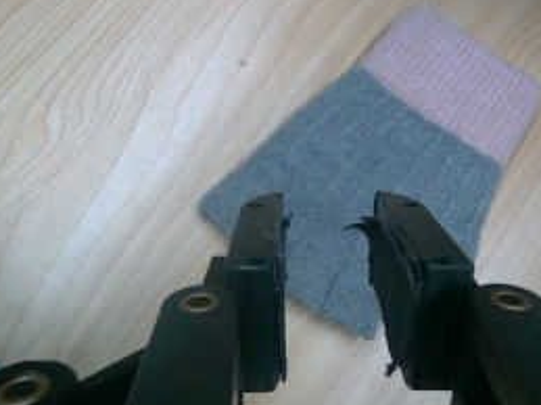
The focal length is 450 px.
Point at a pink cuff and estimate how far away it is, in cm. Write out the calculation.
Pixel: (437, 69)
Endpoints: (386, 33), (527, 130)
Apparent span = sqrt((527 - 386)^2 + (130 - 33)^2) = 171 px
Physical span: about 8.8 cm
Depth = focal length * physical span / apparent span = 450 * 8.8 / 171 = 23.2 cm
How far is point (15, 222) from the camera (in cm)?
18.7
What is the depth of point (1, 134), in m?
0.196
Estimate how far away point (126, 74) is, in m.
0.211
